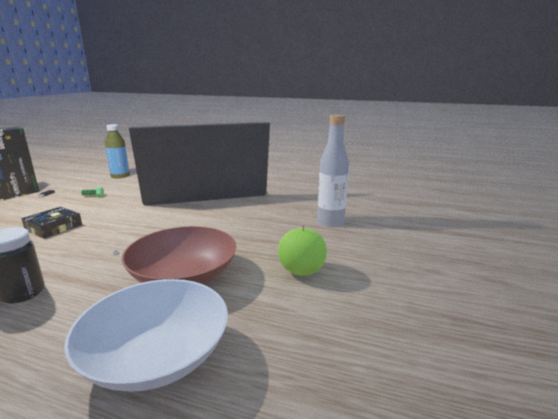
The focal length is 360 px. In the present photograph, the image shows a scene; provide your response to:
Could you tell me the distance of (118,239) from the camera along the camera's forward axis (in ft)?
2.333

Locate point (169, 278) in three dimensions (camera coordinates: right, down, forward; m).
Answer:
(-0.151, 0.096, 0.495)

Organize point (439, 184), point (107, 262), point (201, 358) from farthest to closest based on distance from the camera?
point (439, 184), point (107, 262), point (201, 358)

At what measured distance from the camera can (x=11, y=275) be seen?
49.9cm

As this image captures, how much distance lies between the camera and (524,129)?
6.612 ft

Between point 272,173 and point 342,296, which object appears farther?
point 272,173

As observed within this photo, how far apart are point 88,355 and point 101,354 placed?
0.058 feet

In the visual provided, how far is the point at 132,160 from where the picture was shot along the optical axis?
1311 millimetres

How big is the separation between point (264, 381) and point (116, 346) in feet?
0.611

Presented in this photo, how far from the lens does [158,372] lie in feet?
1.309

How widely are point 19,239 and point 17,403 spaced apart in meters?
0.224

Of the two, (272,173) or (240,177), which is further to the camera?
(272,173)

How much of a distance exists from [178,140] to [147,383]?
0.584 meters

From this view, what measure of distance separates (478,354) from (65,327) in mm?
524

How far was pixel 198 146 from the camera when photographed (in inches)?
32.83

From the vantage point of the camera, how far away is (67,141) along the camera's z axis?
163.0 cm

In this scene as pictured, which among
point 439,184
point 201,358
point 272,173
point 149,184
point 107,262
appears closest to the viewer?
point 201,358

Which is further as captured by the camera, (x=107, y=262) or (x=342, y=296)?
(x=107, y=262)

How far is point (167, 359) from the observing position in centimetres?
41.6

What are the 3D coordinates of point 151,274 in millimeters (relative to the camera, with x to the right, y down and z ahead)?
(-207, 106, 581)

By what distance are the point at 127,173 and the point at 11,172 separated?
29.2cm

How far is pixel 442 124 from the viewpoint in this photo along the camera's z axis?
7.124ft

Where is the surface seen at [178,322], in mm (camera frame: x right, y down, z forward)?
(-132, 149, 471)
